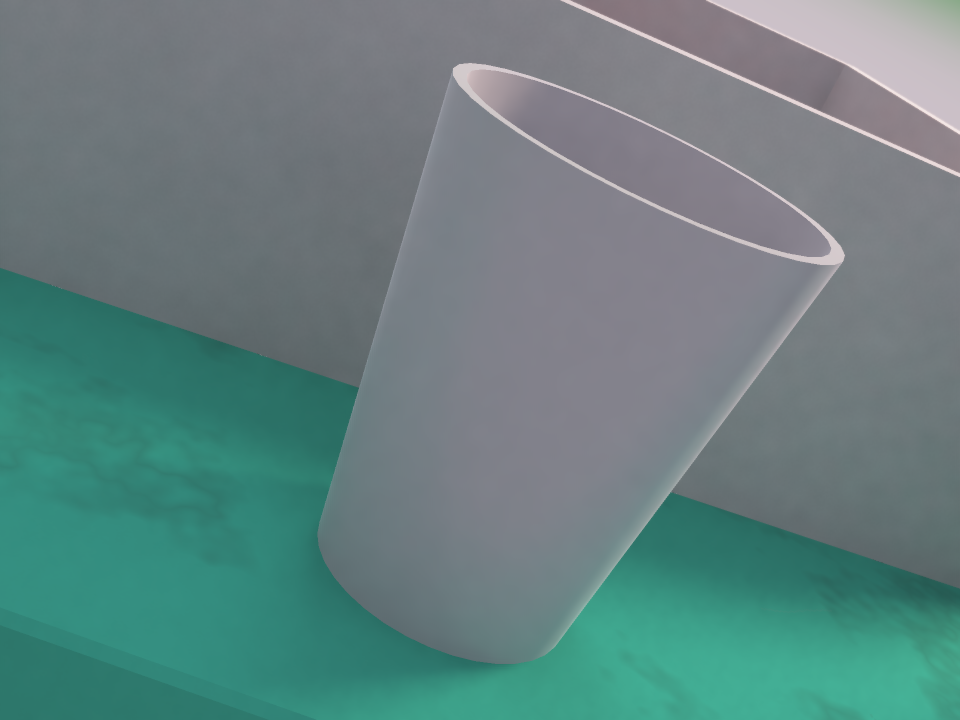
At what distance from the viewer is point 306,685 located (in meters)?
0.255

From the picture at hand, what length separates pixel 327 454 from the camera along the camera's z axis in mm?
340

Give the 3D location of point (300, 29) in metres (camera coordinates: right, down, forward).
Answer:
(-0.045, -0.083, 0.339)

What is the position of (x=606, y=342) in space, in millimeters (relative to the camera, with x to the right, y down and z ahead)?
(23, -3, 247)

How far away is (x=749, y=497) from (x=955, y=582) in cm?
8.3

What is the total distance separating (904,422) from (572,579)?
0.576 feet

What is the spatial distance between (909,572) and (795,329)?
0.330 ft

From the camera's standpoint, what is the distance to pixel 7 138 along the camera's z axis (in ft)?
1.119

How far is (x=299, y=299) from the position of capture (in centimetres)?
37.0

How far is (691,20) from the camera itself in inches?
25.49

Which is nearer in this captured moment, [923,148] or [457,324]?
[457,324]

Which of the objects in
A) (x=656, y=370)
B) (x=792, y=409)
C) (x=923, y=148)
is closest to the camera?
(x=656, y=370)

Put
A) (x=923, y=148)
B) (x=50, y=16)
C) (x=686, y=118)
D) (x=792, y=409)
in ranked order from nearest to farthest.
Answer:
1. (x=50, y=16)
2. (x=686, y=118)
3. (x=792, y=409)
4. (x=923, y=148)

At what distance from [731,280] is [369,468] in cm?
8.6

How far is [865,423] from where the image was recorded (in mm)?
412

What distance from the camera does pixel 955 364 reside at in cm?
40.8

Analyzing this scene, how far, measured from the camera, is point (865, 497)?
42.4cm

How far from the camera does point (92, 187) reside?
34.9cm

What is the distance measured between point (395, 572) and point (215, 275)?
0.121 m

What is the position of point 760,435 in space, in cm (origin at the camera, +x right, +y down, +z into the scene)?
(8.5, 2.3, 40.9)

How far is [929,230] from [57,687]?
26.8cm

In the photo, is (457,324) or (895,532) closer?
(457,324)

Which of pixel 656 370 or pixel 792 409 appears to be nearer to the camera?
pixel 656 370
